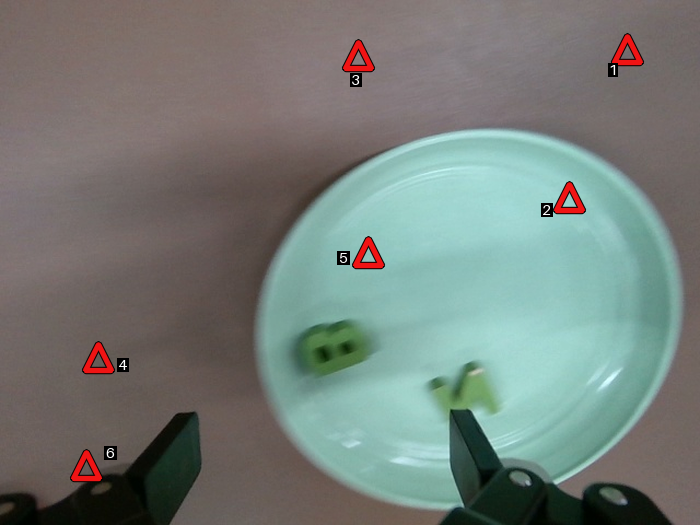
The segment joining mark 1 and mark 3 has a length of 0.120 m.
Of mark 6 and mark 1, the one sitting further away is mark 6.
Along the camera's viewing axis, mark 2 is 0.197 m out.
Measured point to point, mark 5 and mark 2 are 0.098 m apart.
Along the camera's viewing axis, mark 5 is 0.210 m out.
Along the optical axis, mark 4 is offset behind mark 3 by 0.043 m.
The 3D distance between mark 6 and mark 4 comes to 0.076 m.
